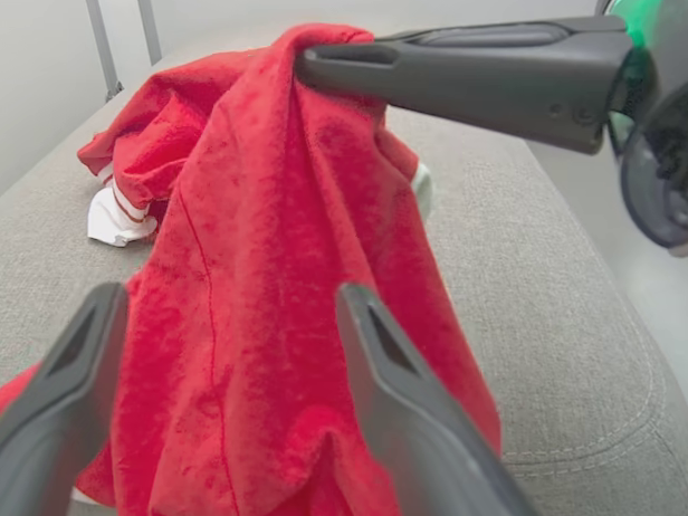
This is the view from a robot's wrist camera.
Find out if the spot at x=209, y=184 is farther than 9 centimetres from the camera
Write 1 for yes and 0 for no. 1
